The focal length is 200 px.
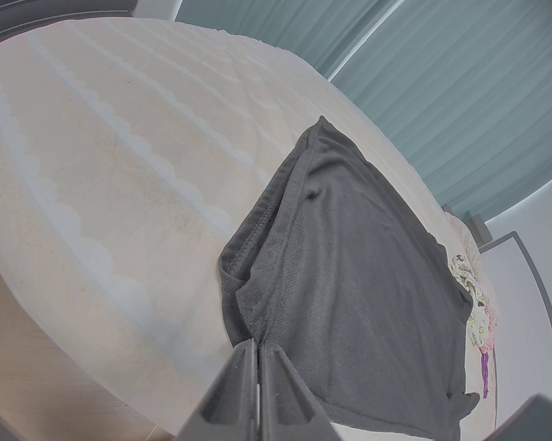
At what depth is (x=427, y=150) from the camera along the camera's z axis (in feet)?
4.450

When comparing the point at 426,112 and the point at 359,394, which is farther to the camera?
the point at 426,112

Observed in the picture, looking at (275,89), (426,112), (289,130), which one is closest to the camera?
(289,130)

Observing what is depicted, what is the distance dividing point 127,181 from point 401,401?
12.57 inches

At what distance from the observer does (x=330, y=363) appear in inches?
4.93

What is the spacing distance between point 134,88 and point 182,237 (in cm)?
18.2

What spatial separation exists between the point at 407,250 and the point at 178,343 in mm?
360

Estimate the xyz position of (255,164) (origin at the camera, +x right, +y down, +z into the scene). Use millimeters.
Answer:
(-21, -57, 204)

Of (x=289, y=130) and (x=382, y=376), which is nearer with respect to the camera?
(x=382, y=376)

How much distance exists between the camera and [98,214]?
9.4 cm

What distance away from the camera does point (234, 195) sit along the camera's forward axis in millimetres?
164

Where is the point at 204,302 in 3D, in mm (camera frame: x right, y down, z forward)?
(-41, 47, 106)

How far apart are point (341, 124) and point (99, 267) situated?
0.602 meters

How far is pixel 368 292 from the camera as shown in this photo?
0.197m

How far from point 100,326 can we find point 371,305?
8.86 inches

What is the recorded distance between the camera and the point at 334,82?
4.471 ft

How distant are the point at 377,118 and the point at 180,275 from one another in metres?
1.733

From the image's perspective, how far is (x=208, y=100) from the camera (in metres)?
0.224

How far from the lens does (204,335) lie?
96mm

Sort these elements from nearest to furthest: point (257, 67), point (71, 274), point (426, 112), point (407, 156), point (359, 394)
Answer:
point (71, 274) → point (359, 394) → point (257, 67) → point (426, 112) → point (407, 156)

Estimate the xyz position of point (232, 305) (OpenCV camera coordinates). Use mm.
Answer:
(-25, 50, 110)

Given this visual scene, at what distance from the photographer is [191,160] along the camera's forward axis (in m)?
0.158

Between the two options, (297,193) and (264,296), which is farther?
(297,193)
